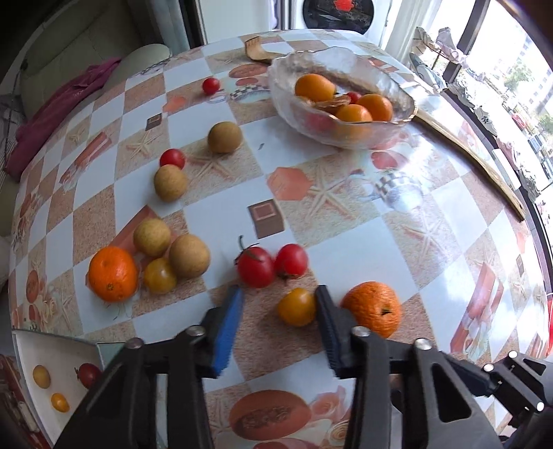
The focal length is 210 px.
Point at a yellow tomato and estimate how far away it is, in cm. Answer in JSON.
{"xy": [296, 306], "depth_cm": 10.9}
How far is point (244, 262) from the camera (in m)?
0.115
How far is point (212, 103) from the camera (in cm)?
18.5
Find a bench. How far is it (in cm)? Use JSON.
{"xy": [346, 249], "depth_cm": 13.5}
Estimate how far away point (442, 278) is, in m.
0.128
